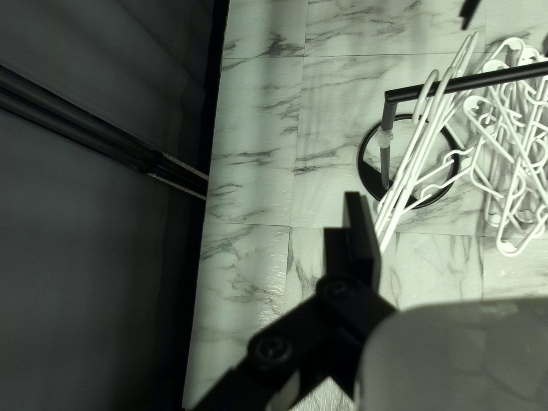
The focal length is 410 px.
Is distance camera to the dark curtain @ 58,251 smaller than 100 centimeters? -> Yep
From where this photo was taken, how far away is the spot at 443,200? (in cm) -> Roughly 64.3 centimeters
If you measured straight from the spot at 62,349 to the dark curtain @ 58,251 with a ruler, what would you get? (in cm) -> Roughly 13.3 centimeters
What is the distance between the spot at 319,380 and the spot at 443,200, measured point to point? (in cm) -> Roughly 59.5 centimeters
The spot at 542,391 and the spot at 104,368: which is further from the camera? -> The spot at 104,368
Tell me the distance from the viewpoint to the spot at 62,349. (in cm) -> Roughly 58.7 centimeters
